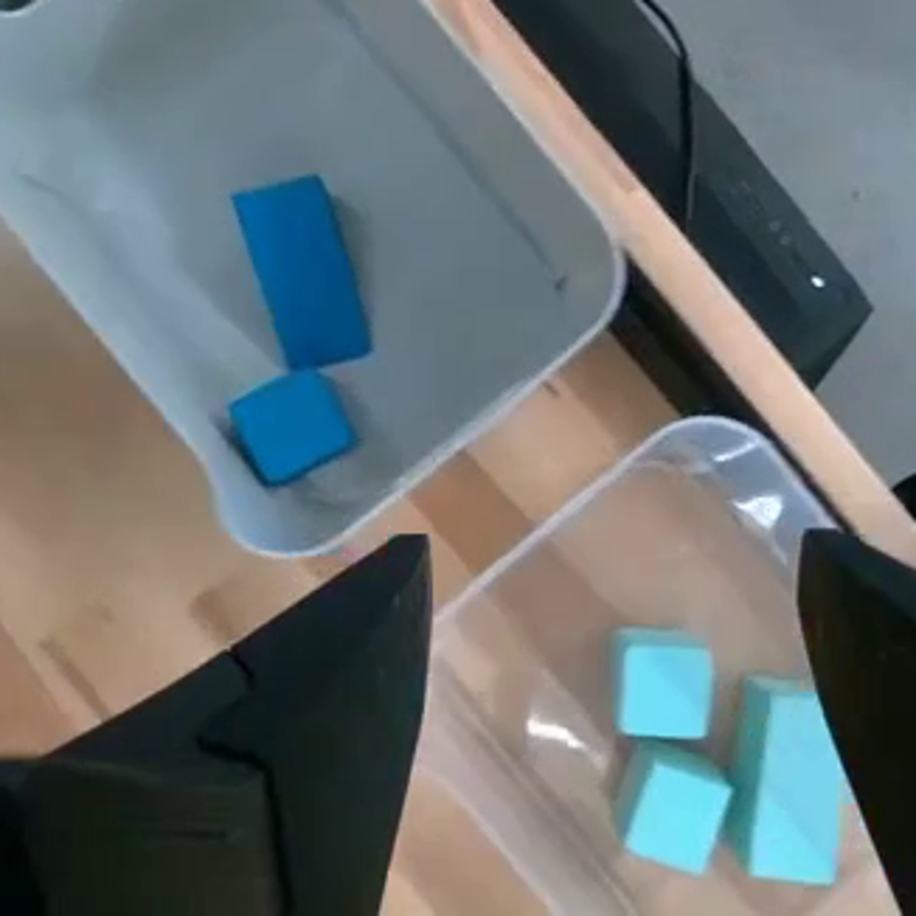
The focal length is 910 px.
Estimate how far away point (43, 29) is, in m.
0.291
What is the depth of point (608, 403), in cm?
34.3
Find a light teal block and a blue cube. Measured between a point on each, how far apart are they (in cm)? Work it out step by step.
Light teal block: pixel (782, 830), depth ≈ 30.5 cm
Blue cube: pixel (293, 434), depth ≈ 30.1 cm
Difference in the image plane ≈ 21.1 cm
Depth difference = 30.5 − 30.1 = 0.4 cm
Distance = √(difference in the image plane² + depth difference²) = √(21.1² + 0.4²) = 21.1 cm
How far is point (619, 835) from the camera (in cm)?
31.2
